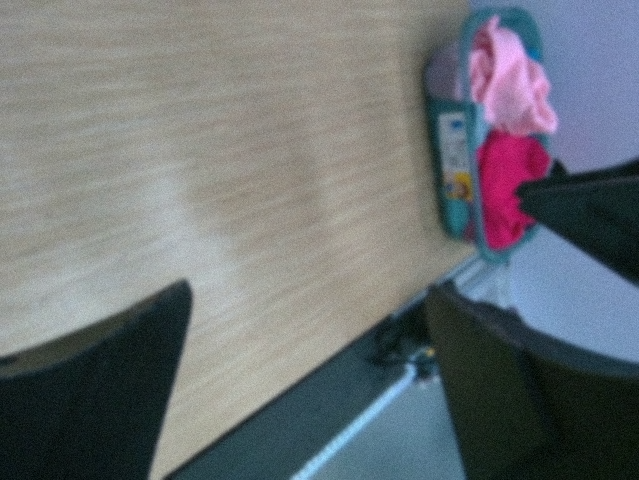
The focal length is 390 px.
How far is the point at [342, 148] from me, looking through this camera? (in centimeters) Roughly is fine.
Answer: 48 centimetres.
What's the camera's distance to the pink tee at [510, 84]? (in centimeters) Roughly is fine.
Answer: 53 centimetres.
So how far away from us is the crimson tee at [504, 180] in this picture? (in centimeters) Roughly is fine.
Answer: 59 centimetres.
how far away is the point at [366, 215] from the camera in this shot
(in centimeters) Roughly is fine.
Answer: 52 centimetres.
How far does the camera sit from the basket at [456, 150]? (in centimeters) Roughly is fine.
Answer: 55 centimetres.
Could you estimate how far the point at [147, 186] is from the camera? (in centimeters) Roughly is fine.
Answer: 34 centimetres.
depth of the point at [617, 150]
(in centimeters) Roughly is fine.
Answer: 60 centimetres.
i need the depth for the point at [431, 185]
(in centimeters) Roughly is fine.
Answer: 61 centimetres.
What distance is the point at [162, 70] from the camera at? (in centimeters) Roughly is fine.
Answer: 34 centimetres.
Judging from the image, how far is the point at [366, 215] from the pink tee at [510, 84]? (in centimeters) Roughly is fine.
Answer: 27 centimetres.
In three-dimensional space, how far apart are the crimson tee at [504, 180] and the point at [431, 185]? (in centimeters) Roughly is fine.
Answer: 11 centimetres.
